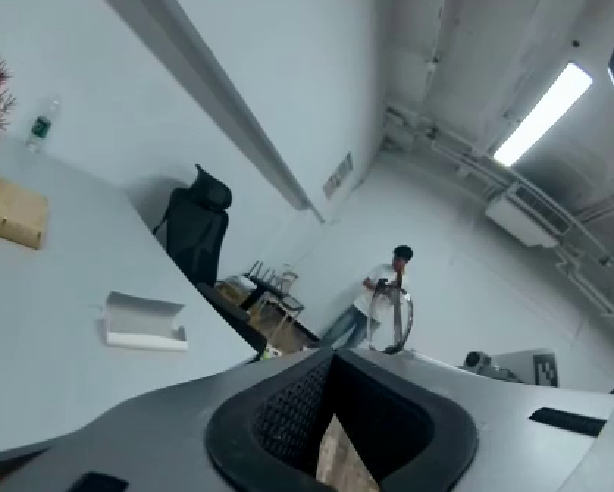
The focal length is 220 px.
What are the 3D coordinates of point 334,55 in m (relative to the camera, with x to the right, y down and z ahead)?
(0.161, -1.317, 1.236)

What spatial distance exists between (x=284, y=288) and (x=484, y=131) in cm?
296.6

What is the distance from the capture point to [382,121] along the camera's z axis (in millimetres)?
2597

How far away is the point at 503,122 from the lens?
1506mm

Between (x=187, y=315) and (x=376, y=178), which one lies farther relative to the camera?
(x=376, y=178)

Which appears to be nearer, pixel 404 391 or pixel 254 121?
pixel 404 391

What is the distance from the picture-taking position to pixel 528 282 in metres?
2.29

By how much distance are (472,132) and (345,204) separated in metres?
1.93

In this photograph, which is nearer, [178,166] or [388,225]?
[178,166]

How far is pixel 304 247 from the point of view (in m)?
3.18

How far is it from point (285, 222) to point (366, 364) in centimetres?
252.9

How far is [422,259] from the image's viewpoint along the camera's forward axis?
277.7 cm

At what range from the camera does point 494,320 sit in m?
2.35

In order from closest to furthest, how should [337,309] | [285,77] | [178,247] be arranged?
[178,247], [285,77], [337,309]

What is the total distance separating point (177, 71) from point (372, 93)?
1897mm

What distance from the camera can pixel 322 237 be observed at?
3.19 metres

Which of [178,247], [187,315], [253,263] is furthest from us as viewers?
[253,263]

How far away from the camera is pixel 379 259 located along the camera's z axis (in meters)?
2.92

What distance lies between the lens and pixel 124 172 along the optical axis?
89.3cm

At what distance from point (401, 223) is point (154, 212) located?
2839 mm

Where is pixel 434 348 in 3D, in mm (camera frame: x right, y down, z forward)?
(1650, 1377, 2512)

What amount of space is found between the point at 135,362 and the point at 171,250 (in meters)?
0.72

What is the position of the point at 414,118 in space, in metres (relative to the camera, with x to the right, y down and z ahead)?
(1.288, -1.564, 2.284)
